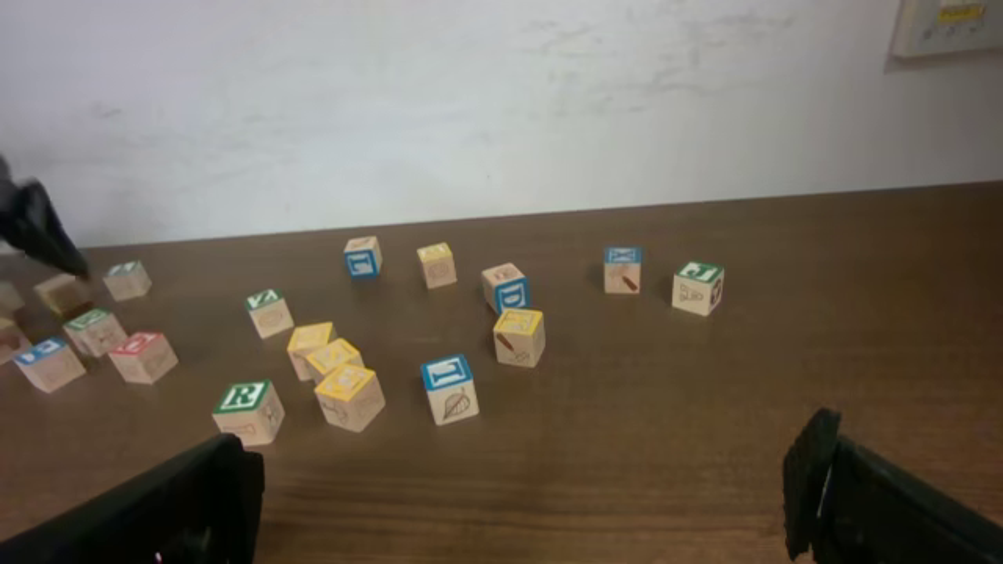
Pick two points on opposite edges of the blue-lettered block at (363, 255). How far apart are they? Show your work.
Real size ≈ 4.2 cm
Edge pixels: (363, 237), (363, 276)
Apparent size = 276 − 237 = 39 px
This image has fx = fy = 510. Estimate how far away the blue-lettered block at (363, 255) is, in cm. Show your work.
Distance from the camera = focal length × real size / apparent size = 510 × 4.2 / 39 = 54.9 cm
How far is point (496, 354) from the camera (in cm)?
40.0
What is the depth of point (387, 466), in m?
0.315
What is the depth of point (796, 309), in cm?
40.5
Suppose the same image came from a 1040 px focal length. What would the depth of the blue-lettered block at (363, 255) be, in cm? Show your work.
Distance from the camera = focal length × real size / apparent size = 1040 × 4.2 / 39 = 112.0 cm
